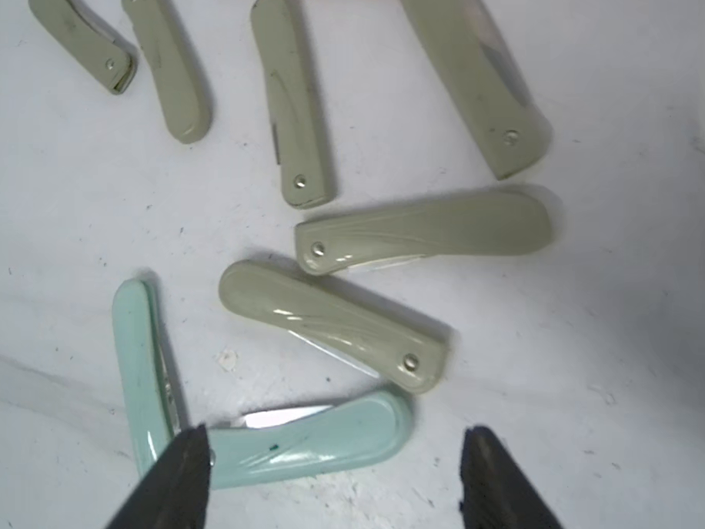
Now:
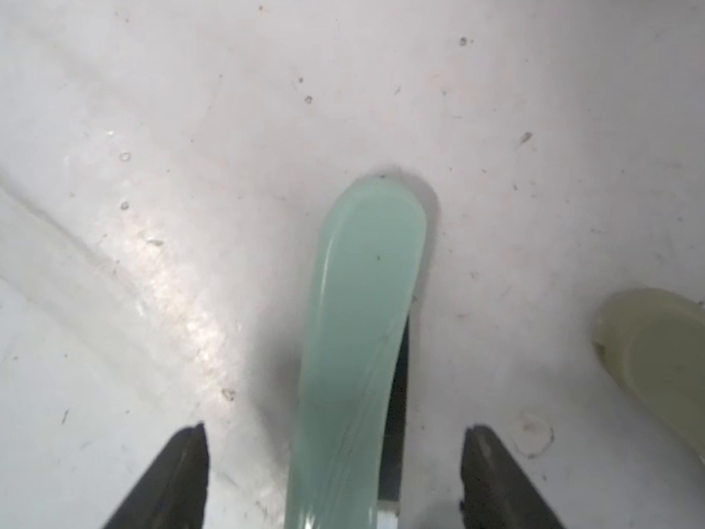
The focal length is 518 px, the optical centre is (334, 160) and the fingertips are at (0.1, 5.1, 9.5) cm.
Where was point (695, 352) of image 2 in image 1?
[250, 280]
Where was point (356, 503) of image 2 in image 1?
[157, 427]
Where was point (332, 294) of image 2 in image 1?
[121, 338]
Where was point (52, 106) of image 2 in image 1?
[26, 323]
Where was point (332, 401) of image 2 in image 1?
[133, 384]
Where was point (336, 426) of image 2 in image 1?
[136, 395]
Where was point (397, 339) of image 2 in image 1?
[149, 343]
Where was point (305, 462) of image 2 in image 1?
[132, 418]
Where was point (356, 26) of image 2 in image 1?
[112, 226]
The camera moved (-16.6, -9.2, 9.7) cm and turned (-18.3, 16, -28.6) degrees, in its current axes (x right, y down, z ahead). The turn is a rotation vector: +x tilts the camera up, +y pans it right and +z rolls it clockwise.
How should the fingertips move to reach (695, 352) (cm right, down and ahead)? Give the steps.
Match in image 1: (250, 280)
Lens distortion: small
Corrected for the turn = (250, 280) rotated by (18.3, -16, 28.6) degrees = (86, 24)
Parallax in x = 86 - 695 = -609 px
Pixels from centre = 86 - 334 = -248 px
Depth = (focal length × move right - pixels from centre × move ahead) / parallax = (518 × (-16.6) - (-248) × 9.7) / (-609) = (-8598.8 - (-2405.6)) / (-609) = -6193.2 / (-609) = 10.2 cm
Right of the camera ≈ 7.1 cm
Down from the camera ≈ 3.5 cm
Offset = (right, down, depth) - fingertips = (7.1, 3.5, 10.2) - (0.1, 5.1, 9.5) = (7.0, -1.6, 0.7) cm
Would closing now pinch that exact spot? no
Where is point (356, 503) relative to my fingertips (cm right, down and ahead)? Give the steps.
Match in image 1: (157, 427)
Lens distortion: small
Corrected for the turn = (157, 427) rotated by (18.3, -16, 28.6) degrees = (-80, 115)
Parallax in x = -80 - 356 = -436 px
Pixels from centre = -80 - 334 = -414 px
Depth = (focal length × move right - pixels from centre × move ahead) / parallax = (518 × (-16.6) - (-414) × 9.7) / (-436) = (-8598.8 - (-4015.8)) / (-436) = -4583 / (-436) = 10.5 cm
Right of the camera ≈ 0.5 cm
Down from the camera ≈ 6.5 cm
Offset = (right, down, depth) - fingertips = (0.5, 6.5, 10.5) - (0.1, 5.1, 9.5) = (0.4, 1.4, 1.0) cm
Would closing now pinch that exact spot? maybe
